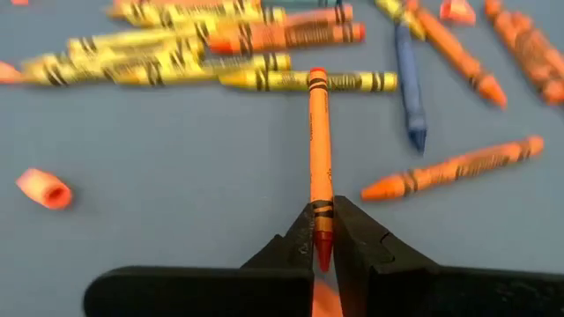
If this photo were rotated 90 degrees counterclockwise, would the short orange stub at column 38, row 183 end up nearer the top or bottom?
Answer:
bottom
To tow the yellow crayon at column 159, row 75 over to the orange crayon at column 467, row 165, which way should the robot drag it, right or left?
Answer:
right
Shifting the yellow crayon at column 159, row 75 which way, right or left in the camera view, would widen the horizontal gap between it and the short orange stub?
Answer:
right
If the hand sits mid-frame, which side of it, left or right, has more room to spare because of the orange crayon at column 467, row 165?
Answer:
left
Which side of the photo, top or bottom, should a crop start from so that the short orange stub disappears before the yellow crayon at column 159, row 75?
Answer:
bottom
